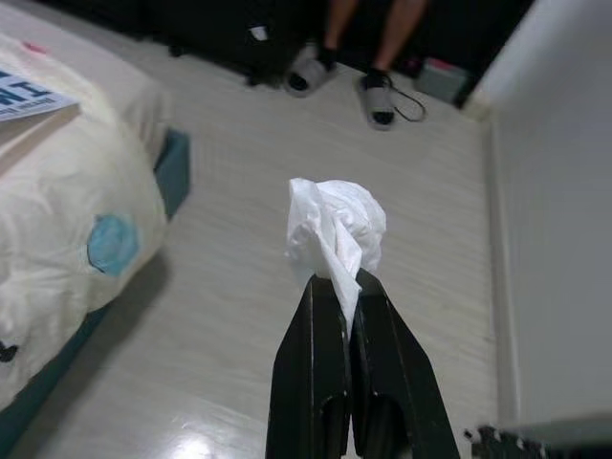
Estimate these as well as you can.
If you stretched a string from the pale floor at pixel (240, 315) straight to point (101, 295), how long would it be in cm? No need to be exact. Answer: 34 cm
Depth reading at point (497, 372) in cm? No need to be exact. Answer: 91 cm
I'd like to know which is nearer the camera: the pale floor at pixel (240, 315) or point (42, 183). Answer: Point (42, 183)
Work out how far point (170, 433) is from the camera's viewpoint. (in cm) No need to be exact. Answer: 73 cm
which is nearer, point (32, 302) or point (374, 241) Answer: Point (374, 241)
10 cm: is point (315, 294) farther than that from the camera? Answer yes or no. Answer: No
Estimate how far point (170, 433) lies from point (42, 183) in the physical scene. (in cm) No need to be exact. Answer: 52 cm
